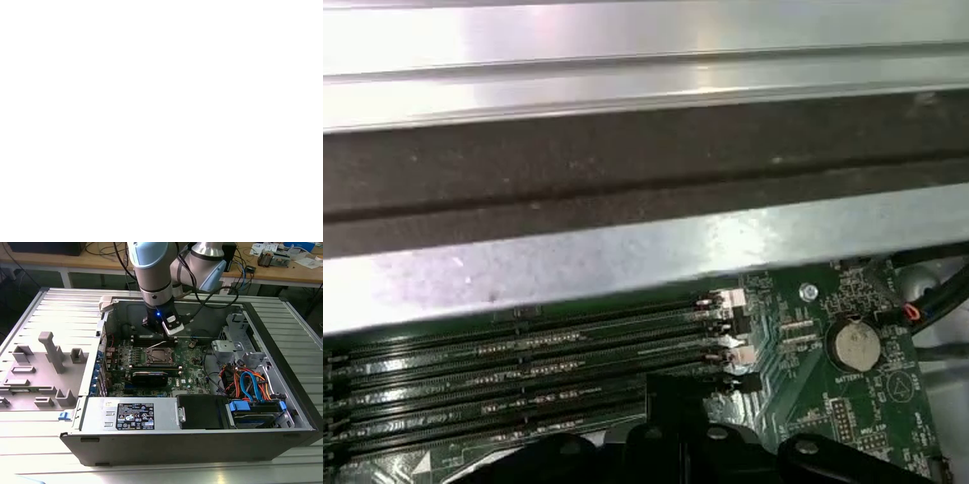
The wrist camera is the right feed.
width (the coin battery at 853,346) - 2.3 cm.
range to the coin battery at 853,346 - 20.3 cm.
